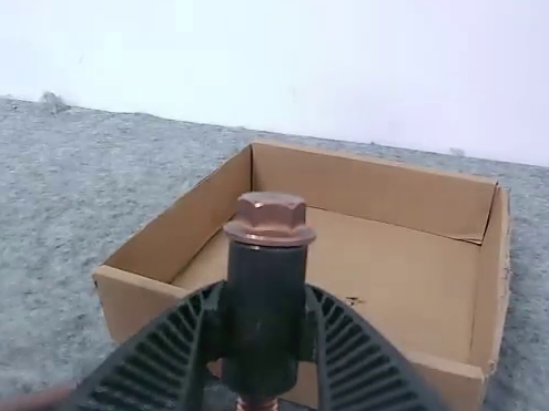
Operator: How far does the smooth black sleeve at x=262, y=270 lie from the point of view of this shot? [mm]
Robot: Close to 109 mm.
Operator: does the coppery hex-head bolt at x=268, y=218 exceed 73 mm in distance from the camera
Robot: yes
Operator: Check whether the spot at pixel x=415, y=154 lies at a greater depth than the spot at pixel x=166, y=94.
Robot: no
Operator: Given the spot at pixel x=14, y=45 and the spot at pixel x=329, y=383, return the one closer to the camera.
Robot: The spot at pixel x=329, y=383, by the look of it.
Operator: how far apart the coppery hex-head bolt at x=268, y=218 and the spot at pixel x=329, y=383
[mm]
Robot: roughly 37 mm
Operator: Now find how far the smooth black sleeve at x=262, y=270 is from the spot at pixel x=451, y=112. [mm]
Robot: 328 mm or so.
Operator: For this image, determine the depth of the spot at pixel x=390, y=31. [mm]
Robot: I'd estimate 378 mm.
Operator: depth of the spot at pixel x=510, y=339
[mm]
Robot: The camera is 224 mm from the spot at pixel x=510, y=339.
